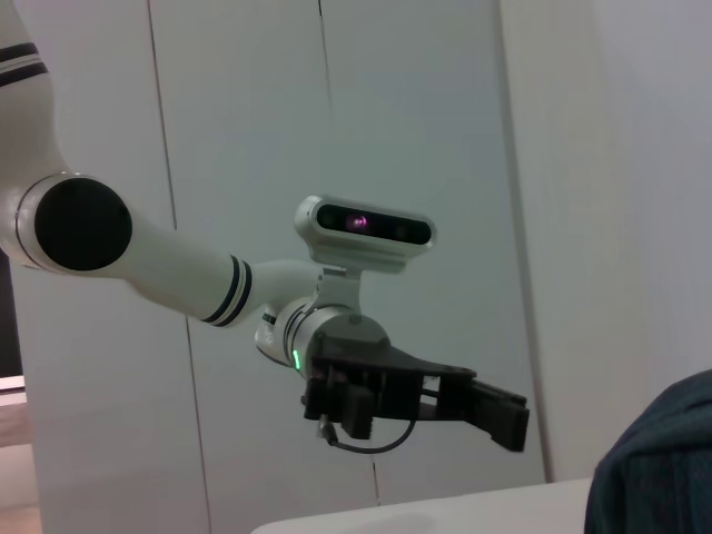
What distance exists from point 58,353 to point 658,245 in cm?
111.7

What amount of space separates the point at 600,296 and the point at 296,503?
29.08 inches

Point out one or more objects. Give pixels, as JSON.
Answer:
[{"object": "bag", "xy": [656, 468]}]

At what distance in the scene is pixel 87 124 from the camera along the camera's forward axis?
1362 millimetres

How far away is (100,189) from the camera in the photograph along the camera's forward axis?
1.687 feet

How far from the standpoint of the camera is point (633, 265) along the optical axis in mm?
979

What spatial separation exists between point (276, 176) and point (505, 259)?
0.510 metres

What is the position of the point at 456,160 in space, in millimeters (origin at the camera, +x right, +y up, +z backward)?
(196, 228, -1416)

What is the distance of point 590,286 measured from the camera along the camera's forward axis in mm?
1130

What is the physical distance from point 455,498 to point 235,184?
2.774 feet

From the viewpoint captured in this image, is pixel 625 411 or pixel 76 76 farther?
pixel 76 76

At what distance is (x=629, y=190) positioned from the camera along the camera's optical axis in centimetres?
96.2

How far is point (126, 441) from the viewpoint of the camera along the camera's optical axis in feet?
4.493

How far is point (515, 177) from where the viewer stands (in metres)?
1.410

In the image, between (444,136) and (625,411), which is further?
(444,136)

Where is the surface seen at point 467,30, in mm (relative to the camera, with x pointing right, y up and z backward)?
(217, 497, -1411)

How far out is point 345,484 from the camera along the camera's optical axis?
4.576 ft
